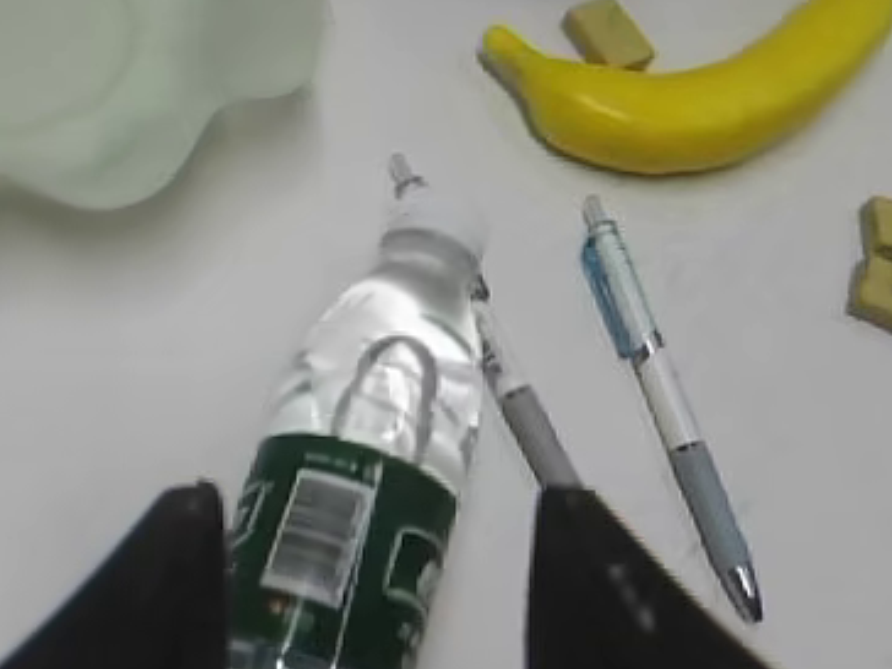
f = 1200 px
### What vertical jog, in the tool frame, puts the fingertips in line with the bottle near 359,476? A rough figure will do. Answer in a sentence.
The gripper's vertical error to the bottle near 359,476, expressed in its own frame, is 9cm down.

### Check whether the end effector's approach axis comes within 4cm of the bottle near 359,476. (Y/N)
N.

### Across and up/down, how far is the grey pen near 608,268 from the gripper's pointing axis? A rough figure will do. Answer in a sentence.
The alignment correction needed for the grey pen near 608,268 in the gripper's frame is 8cm to the right and 8cm down.

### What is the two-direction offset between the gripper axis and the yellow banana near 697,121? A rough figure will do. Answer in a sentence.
To line the gripper up with the yellow banana near 697,121 in its own frame, it should move 12cm to the right and 4cm down.

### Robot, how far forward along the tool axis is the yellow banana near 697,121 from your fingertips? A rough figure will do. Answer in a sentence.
The along-axis distance from the fingertips to the yellow banana near 697,121 works out to 31cm.

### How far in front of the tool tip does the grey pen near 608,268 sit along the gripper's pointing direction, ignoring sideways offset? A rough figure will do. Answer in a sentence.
Projected onto the approach axis, the distance from the fingertips to the grey pen near 608,268 comes to 28cm.

